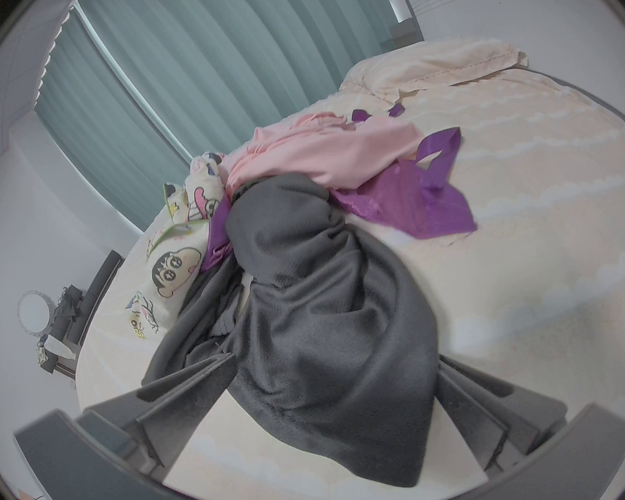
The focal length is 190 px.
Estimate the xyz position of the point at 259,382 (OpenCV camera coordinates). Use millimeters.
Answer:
(-33, 82, 103)

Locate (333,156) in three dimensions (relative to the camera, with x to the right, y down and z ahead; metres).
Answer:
(0.019, -0.086, 0.167)

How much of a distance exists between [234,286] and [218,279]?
0.021 meters

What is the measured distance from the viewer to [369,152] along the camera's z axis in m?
0.165

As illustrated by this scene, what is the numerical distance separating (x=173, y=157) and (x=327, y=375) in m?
2.041

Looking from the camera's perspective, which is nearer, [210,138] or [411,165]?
[411,165]

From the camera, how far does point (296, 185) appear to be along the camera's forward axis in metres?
0.146

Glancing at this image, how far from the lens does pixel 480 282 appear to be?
87 mm

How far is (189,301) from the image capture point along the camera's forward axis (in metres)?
0.169

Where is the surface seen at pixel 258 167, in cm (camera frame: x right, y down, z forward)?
(-5.6, -8.6, 18.9)

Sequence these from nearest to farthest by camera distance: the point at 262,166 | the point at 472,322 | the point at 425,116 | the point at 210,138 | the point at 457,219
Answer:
the point at 472,322, the point at 457,219, the point at 262,166, the point at 425,116, the point at 210,138

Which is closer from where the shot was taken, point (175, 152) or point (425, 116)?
point (425, 116)

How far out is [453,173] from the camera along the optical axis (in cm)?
14.6

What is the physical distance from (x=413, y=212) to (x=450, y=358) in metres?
0.105

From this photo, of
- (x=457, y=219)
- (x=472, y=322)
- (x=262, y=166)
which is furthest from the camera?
(x=262, y=166)

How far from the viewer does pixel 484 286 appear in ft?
0.278

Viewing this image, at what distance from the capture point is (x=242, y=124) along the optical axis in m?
1.242

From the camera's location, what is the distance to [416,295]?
0.288ft

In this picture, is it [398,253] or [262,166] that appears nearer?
[398,253]

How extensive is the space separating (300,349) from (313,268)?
1.99 inches

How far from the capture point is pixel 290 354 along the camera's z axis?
0.339ft

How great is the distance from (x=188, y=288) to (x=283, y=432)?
0.482ft

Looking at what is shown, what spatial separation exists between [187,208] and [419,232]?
0.224m
